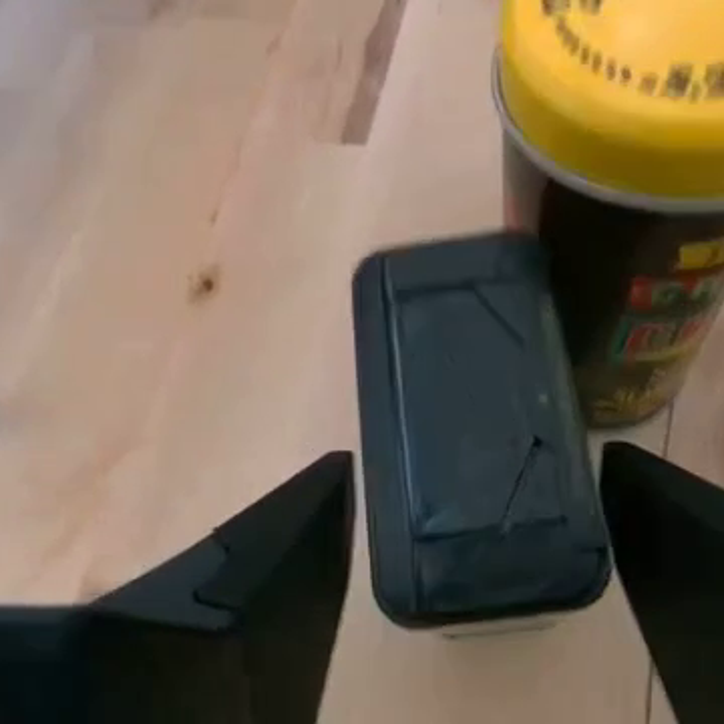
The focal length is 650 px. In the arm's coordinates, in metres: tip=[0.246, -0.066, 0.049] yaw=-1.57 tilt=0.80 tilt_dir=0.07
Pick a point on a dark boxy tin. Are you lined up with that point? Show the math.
Dark boxy tin: pixel (481, 435)
Spot straight below the gripper: (476, 481)
Error right in the image: about 0.000 m
Error up in the image: about 0.002 m
Image right, in the arm's axes = (cos(yaw), sin(yaw)) = (cos(-1.57), sin(-1.57)) = (0.001, -1.000)
Image up, in the arm's axes = (-sin(yaw), cos(yaw)) = (1.000, 0.001)
Move = error right * image right + error up * image up = 0.000 * (0.001, -1.000) + 0.002 * (1.000, 0.001) = (0.002, 0.000) m
New position = tip + move = (0.246, -0.066) + (0.002, 0.000) = (0.248, -0.066) m
Length of the move = sqrt(0.002^2 + 0.000^2) = 0.002 m
Lined up (within 0.02 m)? 0.002 < 0.02, so yes
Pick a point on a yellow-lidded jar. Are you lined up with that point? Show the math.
Yellow-lidded jar: pixel (682, 182)
Spot straight below the gripper: (476, 481)
Error right in the image: about 0.026 m
Error up in the image: about 0.026 m
Image right, in the arm's axes = (cos(yaw), sin(yaw)) = (cos(-1.57), sin(-1.57)) = (0.001, -1.000)
Image up, in the arm's axes = (-sin(yaw), cos(yaw)) = (1.000, 0.001)
Move = error right * image right + error up * image up = 0.026 * (0.001, -1.000) + 0.026 * (1.000, 0.001) = (0.026, -0.026) m
New position = tip + move = (0.246, -0.066) + (0.026, -0.026) = (0.272, -0.092) m
Length of the move = sqrt(0.026^2 + (-0.026)^2) = 0.037 m
Lined up (within 0.02 m)? 0.037 >= 0.02, so no
